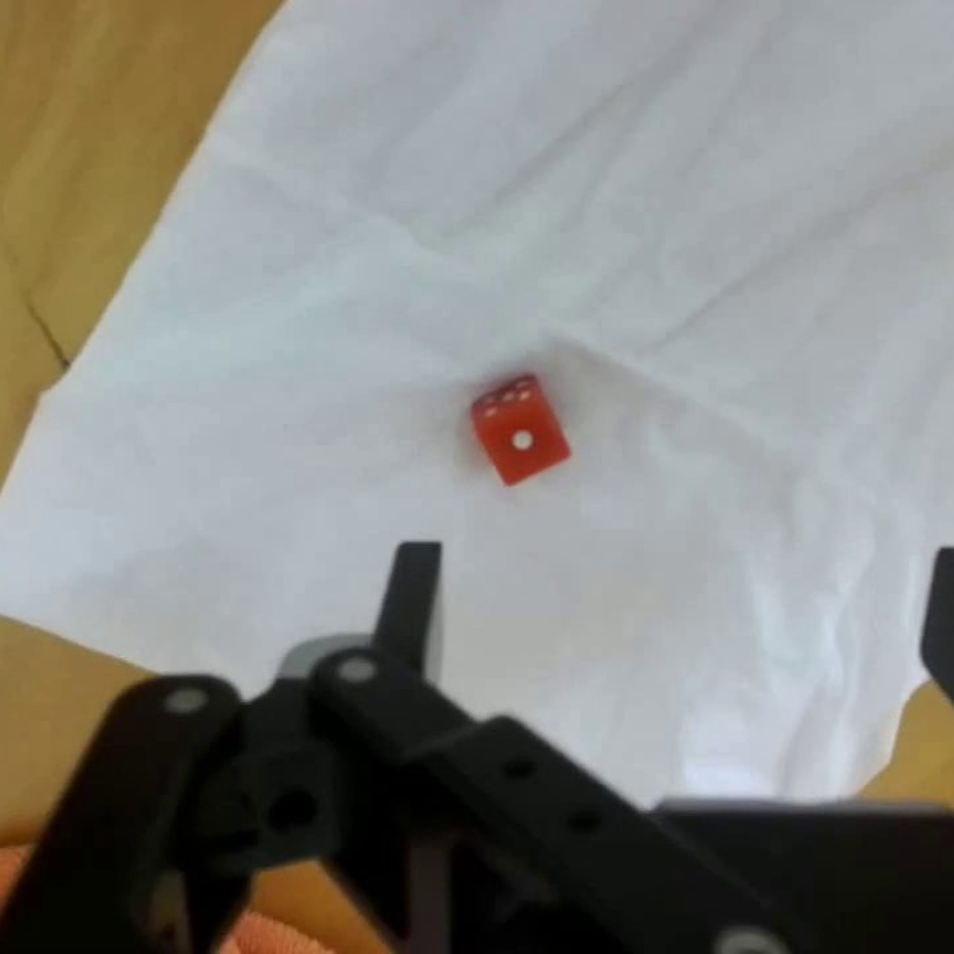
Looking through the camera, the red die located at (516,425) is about 18.7 centimetres away.
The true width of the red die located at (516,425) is 1.5 centimetres.
